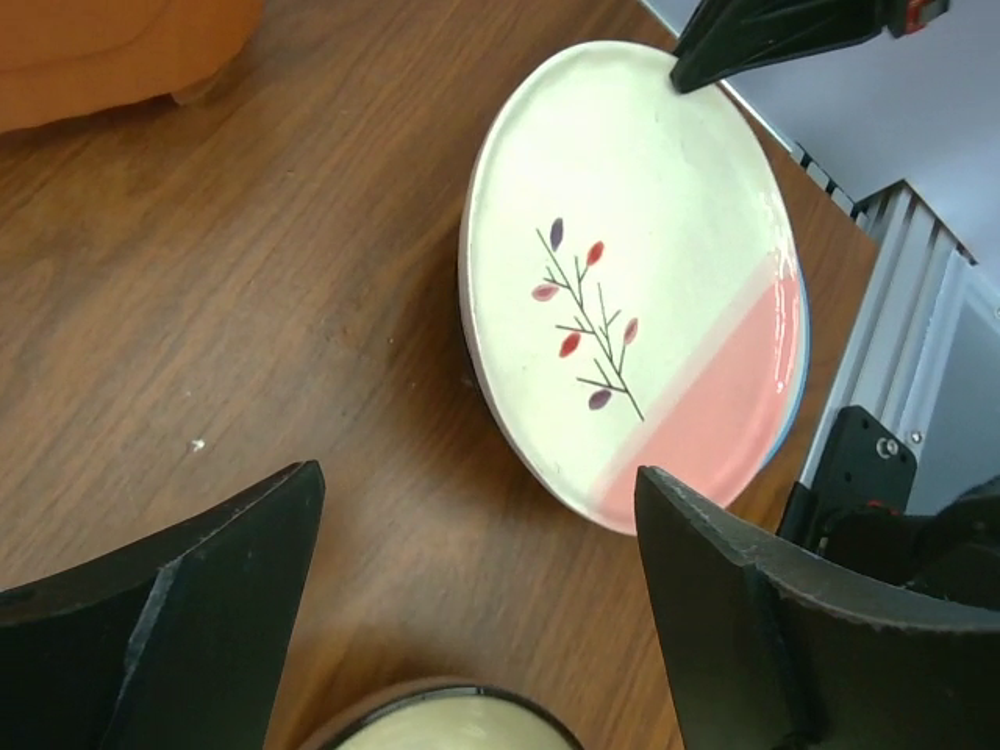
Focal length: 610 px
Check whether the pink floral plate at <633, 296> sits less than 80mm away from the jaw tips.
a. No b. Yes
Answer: a
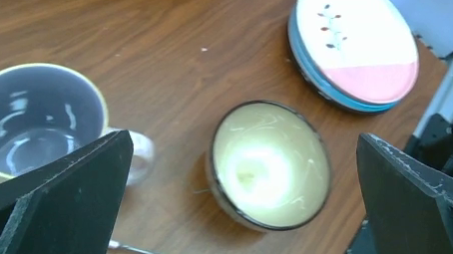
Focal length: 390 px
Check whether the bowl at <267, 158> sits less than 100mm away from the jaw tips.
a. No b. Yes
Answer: a
